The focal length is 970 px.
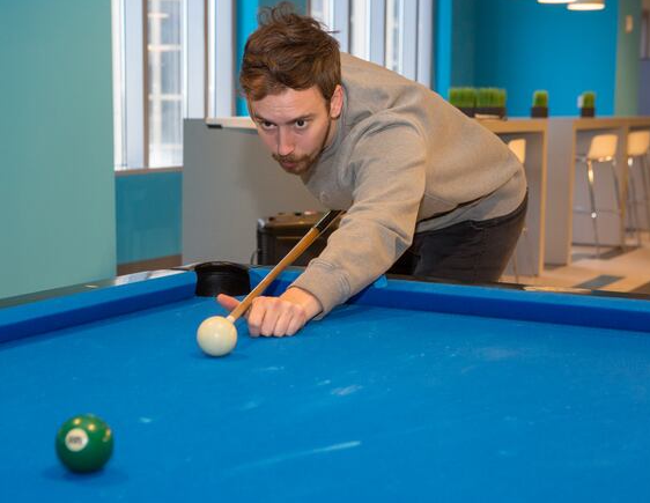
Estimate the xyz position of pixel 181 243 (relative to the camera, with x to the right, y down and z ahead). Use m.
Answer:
(-0.82, -0.05, 5.51)

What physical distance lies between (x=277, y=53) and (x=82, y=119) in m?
2.06

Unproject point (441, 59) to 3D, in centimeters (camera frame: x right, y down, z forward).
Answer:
(104, -171, 865)

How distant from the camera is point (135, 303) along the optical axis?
1.68m

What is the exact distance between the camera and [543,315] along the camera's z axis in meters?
1.63

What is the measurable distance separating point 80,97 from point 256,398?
2681mm

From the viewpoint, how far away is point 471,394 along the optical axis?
123 centimetres

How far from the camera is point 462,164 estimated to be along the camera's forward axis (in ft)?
7.32

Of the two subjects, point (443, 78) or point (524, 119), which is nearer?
point (524, 119)

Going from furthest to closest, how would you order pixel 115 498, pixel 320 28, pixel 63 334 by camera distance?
pixel 320 28
pixel 63 334
pixel 115 498

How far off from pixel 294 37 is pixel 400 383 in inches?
31.4

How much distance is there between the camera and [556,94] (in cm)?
872

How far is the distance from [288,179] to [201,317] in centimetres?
259

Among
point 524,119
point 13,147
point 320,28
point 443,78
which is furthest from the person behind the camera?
point 443,78

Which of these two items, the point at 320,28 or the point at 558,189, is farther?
the point at 558,189

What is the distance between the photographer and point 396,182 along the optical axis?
1784 millimetres

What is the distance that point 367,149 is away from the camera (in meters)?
1.88

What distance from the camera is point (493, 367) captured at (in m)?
1.35

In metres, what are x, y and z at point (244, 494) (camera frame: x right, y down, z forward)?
(-0.07, 0.22, 0.88)

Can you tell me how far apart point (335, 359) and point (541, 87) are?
25.6 feet

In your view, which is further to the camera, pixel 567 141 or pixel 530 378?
pixel 567 141

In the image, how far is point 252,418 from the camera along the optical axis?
3.66ft

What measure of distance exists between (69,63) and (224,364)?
2.49 metres
